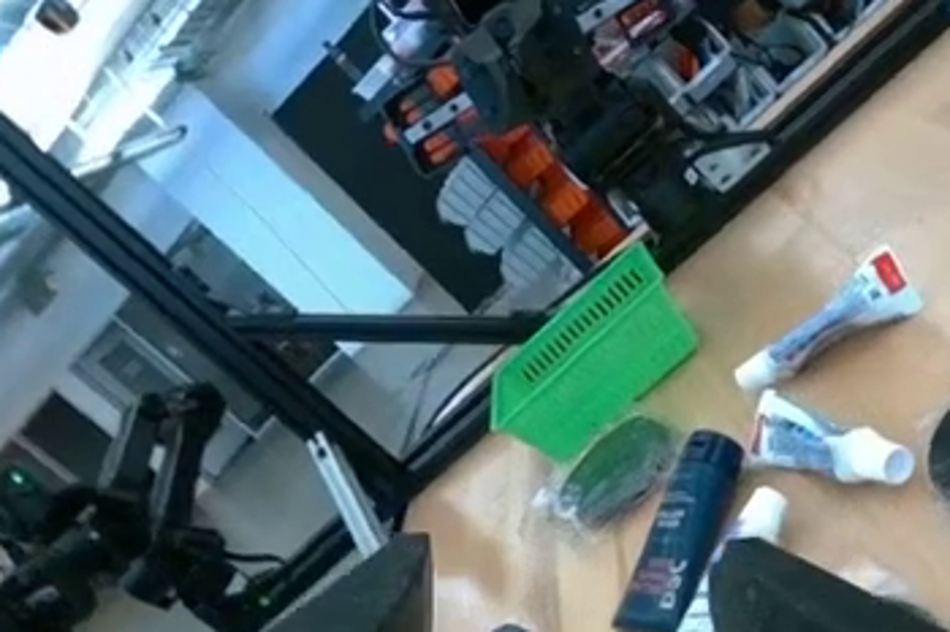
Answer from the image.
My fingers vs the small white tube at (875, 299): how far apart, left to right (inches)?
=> About 7.0 in right, I think.
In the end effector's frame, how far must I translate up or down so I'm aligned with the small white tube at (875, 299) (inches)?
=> The gripper should go 1.5 in down.
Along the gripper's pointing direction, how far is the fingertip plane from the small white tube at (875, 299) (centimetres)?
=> 32.4 cm in the pointing direction.
